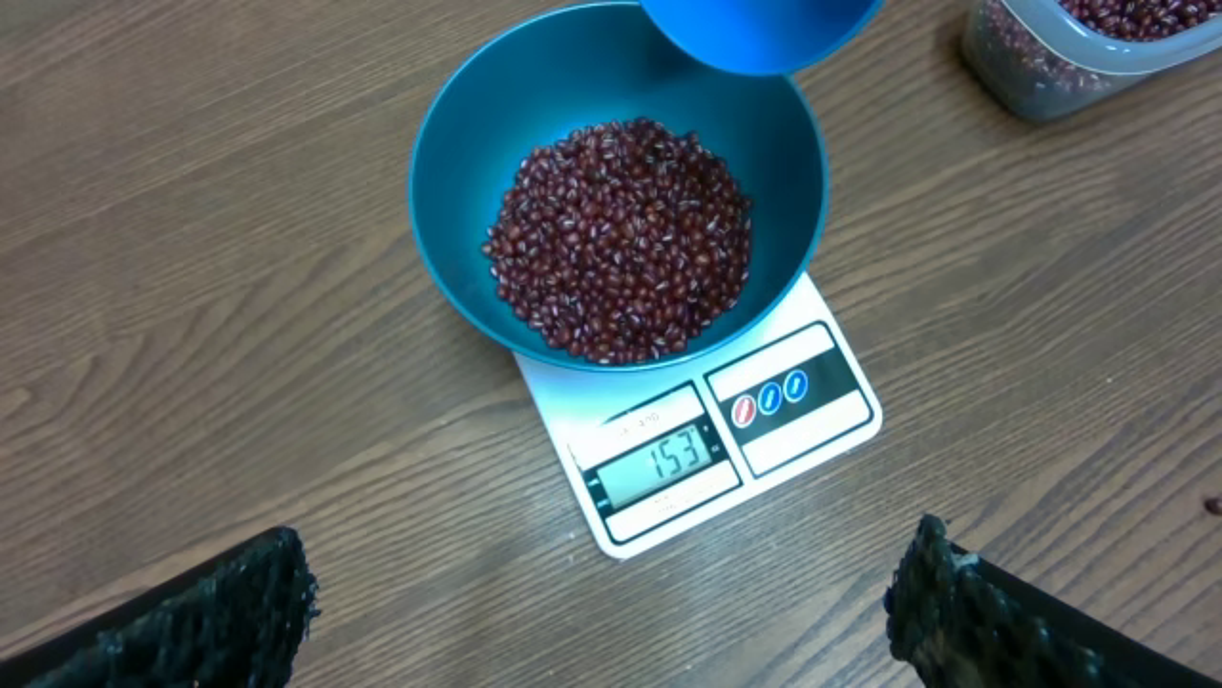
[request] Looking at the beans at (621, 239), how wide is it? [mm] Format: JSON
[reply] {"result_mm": 125}
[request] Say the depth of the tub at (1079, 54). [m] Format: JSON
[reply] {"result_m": 0.30}
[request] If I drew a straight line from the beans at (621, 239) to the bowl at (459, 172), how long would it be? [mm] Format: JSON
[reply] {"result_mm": 80}
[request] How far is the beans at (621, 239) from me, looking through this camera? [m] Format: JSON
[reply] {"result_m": 0.29}
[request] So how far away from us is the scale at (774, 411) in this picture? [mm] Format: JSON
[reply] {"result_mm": 302}
